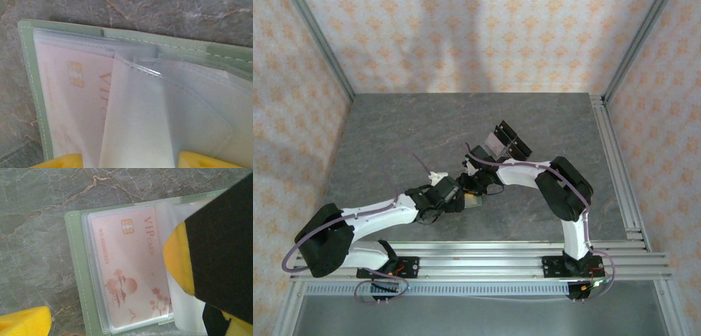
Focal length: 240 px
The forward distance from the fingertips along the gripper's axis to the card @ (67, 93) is 31 mm.
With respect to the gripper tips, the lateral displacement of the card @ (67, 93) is 30 mm to the left.
